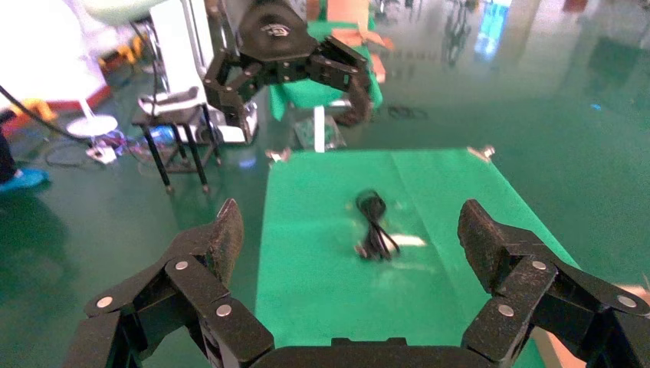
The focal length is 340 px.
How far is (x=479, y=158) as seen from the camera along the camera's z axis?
0.921m
